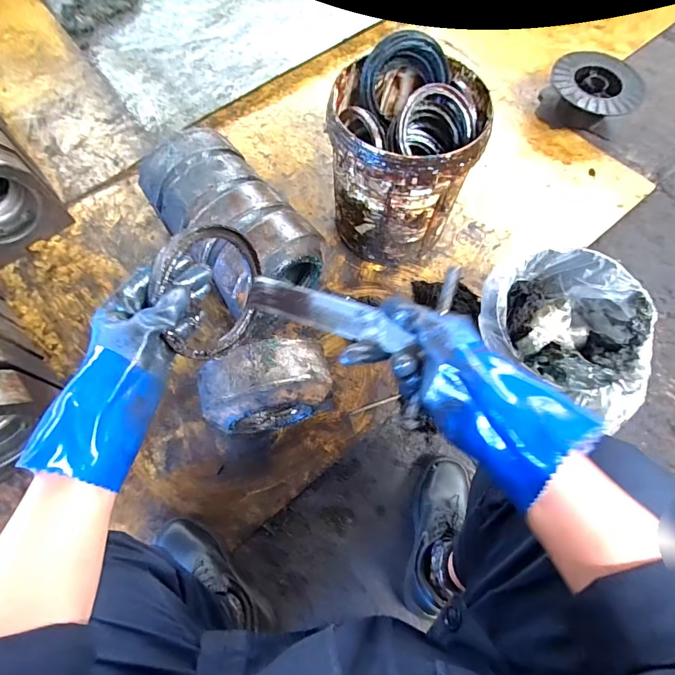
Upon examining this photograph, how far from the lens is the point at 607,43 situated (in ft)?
4.320

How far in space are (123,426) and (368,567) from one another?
23.03 inches

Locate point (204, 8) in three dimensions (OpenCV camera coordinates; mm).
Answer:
(-464, -1143, 1388)

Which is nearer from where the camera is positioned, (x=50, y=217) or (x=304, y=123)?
(x=50, y=217)

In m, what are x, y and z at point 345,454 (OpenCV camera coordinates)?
(0.017, 0.241, 0.824)

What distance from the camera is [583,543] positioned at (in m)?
0.276

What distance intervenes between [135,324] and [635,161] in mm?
1393

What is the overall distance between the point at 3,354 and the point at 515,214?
1205 millimetres

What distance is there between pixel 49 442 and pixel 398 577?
0.657 m

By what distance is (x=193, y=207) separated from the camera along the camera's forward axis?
2.602ft

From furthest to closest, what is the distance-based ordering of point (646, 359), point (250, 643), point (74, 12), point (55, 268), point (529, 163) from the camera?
point (74, 12) > point (529, 163) > point (55, 268) > point (646, 359) > point (250, 643)

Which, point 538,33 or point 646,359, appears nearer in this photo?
point 646,359

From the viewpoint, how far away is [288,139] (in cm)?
115.9

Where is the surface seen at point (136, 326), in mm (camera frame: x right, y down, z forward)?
(-189, -10, 375)

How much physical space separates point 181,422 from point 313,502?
32.8 centimetres

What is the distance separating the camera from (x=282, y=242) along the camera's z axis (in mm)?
737

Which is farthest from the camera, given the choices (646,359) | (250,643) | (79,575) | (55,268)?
(55,268)

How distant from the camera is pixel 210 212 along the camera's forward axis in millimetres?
775

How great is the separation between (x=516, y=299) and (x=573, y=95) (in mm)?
685

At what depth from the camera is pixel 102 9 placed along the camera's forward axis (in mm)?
1337

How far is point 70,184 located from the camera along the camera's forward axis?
3.594 feet

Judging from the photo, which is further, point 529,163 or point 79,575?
point 529,163

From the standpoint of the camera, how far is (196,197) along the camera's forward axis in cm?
78.8
